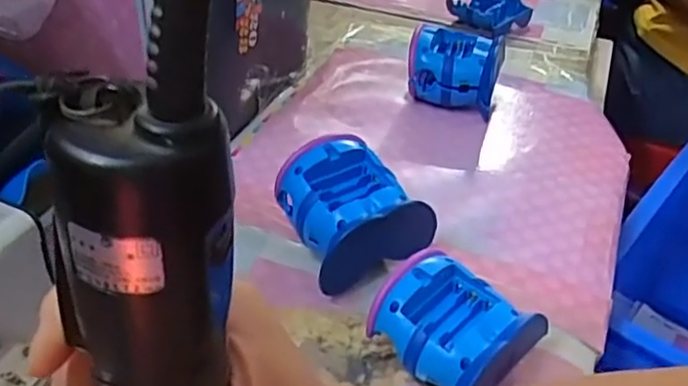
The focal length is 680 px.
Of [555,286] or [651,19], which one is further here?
[651,19]

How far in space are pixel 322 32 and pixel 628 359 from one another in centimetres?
49.8

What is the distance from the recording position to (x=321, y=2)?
2.862 feet

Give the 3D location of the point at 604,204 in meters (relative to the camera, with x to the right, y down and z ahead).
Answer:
(0.219, 0.010, 0.569)

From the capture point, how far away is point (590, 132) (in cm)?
65.0

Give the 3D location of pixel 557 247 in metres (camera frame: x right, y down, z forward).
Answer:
(0.164, 0.042, 0.520)

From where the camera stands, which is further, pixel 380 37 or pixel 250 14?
pixel 380 37

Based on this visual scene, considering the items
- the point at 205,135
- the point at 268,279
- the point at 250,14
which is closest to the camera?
the point at 205,135

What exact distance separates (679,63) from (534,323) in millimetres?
868

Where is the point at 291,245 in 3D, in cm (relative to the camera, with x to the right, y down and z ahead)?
(-3.9, 3.9, 50.7)

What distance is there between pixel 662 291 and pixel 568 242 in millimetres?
558

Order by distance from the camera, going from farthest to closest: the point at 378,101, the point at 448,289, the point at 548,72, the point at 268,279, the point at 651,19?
the point at 651,19 → the point at 548,72 → the point at 378,101 → the point at 268,279 → the point at 448,289

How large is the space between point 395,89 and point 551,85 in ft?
0.57

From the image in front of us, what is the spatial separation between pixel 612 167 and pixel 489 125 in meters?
0.12

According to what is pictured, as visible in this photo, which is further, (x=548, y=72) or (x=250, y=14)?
(x=548, y=72)

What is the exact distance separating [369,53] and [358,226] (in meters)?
0.37

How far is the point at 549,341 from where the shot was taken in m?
0.45

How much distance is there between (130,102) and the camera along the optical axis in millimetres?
137

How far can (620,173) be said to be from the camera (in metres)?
0.62

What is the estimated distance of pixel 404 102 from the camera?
0.68 metres

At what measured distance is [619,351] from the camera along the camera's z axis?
531mm

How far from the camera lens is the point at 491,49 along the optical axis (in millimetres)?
646

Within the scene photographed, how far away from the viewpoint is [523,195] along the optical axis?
0.56 metres
